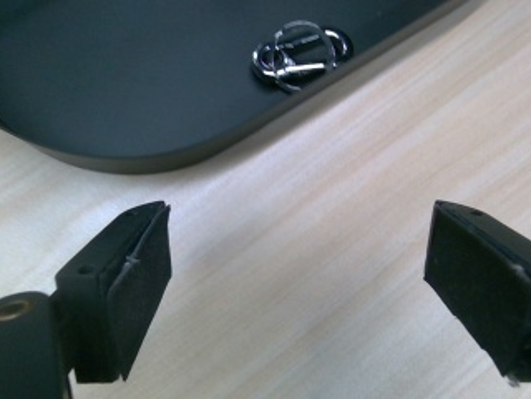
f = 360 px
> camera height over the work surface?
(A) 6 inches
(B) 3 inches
A
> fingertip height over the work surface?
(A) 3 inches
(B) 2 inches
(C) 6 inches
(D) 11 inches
B
